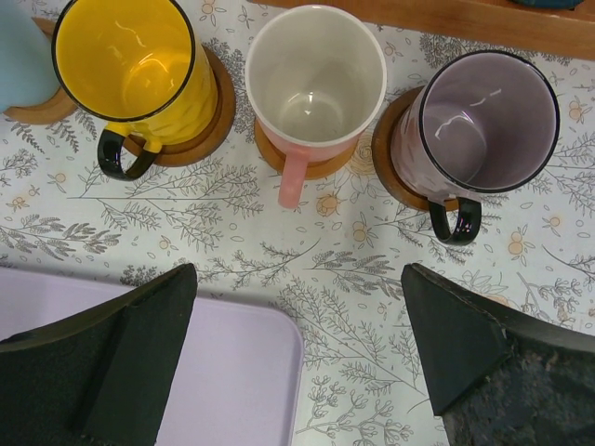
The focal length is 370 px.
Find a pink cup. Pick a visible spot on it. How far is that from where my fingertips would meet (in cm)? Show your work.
Where the fingertips would meet: pixel (299, 272), depth ~ 14.9 cm
Pink cup: pixel (314, 64), depth ~ 26.1 cm
Ahead = object depth - fingertip depth = 26.1 - 14.9 = 11.2 cm
Right of the fingertips ~ 1.1 cm
Down from the fingertips ~ -13.6 cm
Straight-line distance = sqrt(ahead**2 + right**2 + down**2) = sqrt(11.2**2 + 1.1**2 + (-13.6)**2) = 17.7 cm
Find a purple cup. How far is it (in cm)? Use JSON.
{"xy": [478, 132], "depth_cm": 30.0}
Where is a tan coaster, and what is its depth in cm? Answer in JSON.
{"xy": [50, 111], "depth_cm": 30.6}
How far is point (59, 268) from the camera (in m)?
0.31
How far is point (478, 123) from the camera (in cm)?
29.7
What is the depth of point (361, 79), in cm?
24.0
